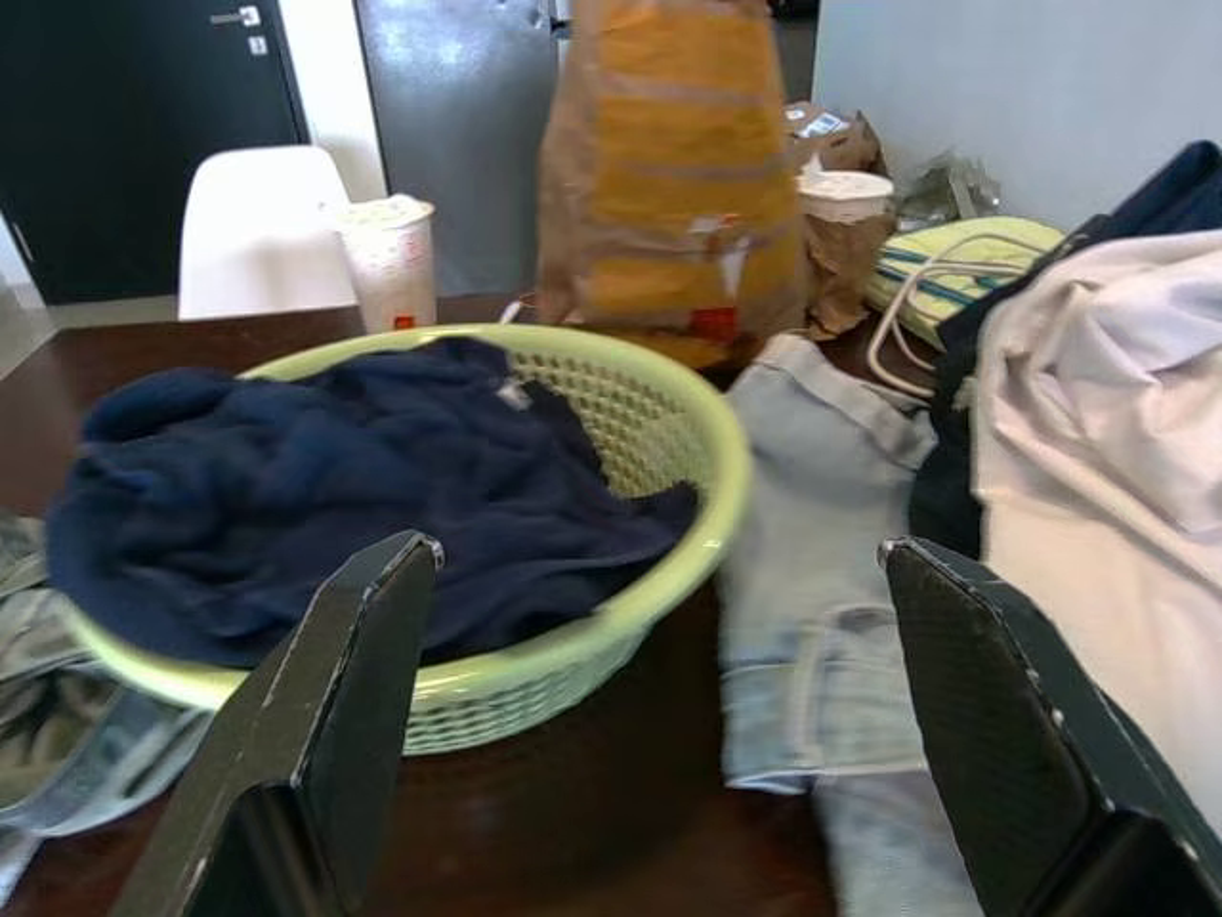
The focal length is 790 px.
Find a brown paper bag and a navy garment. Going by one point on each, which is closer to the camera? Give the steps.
Brown paper bag: at (669, 199), depth ≈ 52.8 cm
Navy garment: at (218, 495), depth ≈ 35.3 cm
Depths: 35.3 < 52.8
Closer to the camera: navy garment
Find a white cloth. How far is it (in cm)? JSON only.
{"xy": [1100, 362], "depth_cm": 31.5}
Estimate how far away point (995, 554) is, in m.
0.327
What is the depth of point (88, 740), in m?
0.330
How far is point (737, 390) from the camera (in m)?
0.477
